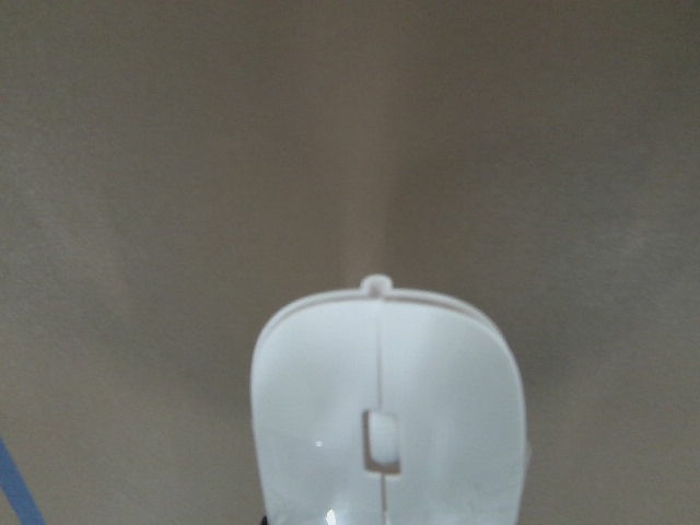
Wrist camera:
Guess how far pixel (422, 394) is from the lens.
Approximately 142 mm.
small white oval mouse visible? (yes/no)
Yes.
What depth would a depth sensor at the camera report for pixel (189, 245)?
Approximately 138 mm.
